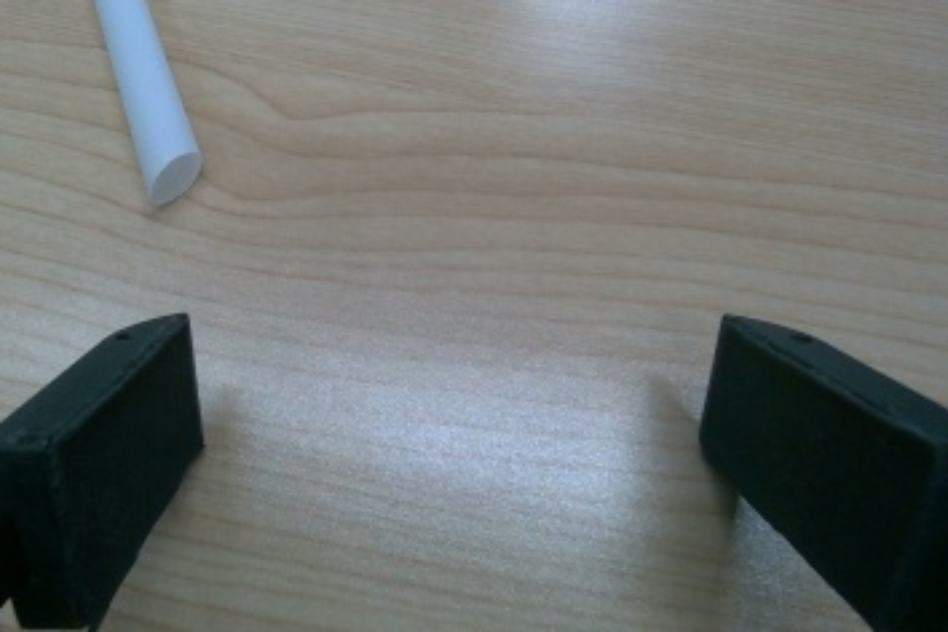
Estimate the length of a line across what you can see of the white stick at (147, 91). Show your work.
Real span ≈ 1.1 cm
Edge pixels: (124, 98), (173, 85)
Apparent span = sqrt((173 - 124)^2 + (98 - 85)^2) = 51 px
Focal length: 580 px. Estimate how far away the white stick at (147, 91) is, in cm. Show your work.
Distance = focal length * real span / apparent span = 580 * 1.1 / 51 = 12.5 cm
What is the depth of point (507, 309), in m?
0.112
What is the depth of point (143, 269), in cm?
11.6
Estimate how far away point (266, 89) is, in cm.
14.0
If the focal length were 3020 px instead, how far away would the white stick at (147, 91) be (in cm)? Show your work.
Distance = focal length * real span / apparent span = 3020 * 1.1 / 51 = 65.1 cm
